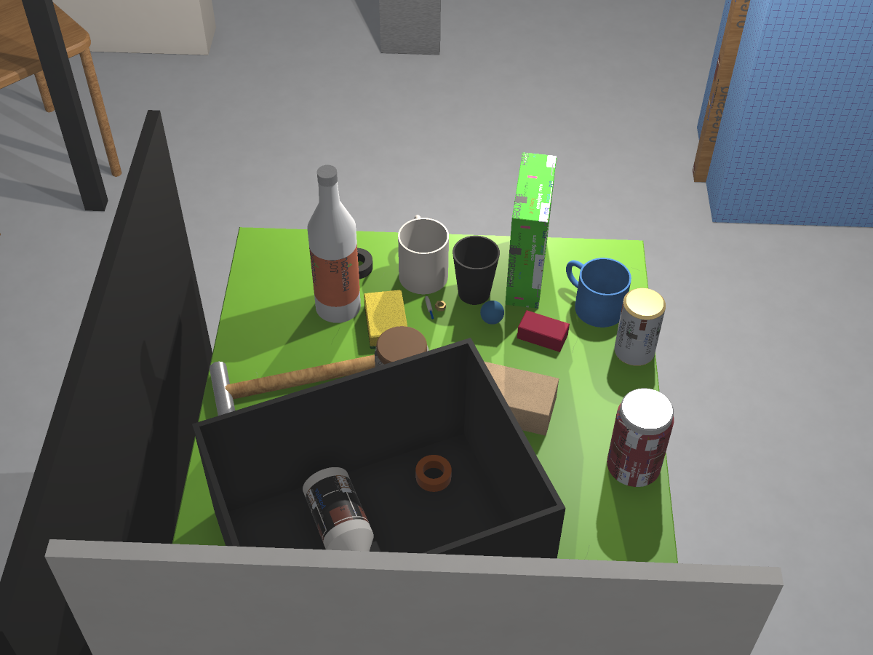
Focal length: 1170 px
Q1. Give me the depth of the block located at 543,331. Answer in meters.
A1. 1.90m

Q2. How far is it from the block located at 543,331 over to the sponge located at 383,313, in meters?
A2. 0.26m

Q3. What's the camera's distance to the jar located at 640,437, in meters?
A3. 1.65m

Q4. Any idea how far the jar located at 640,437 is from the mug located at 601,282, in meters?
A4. 0.41m

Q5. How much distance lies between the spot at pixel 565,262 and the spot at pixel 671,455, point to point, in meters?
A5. 0.86m

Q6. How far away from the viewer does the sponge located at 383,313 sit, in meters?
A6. 1.92m

